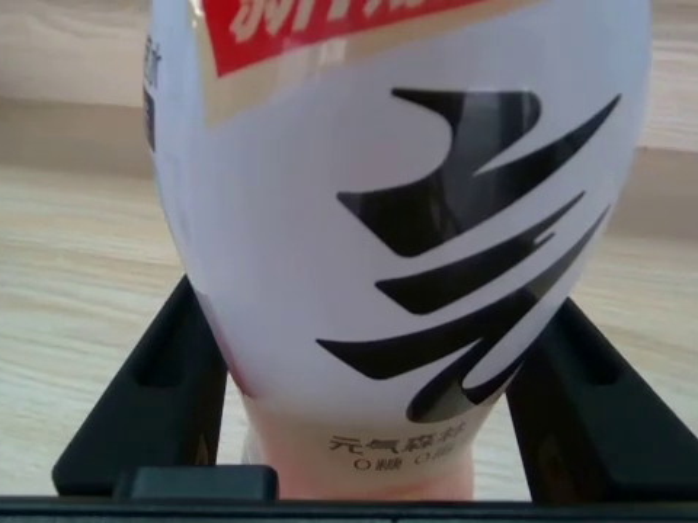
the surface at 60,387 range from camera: 21.3cm
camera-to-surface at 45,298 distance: 25.7cm
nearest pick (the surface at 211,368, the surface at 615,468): the surface at 615,468
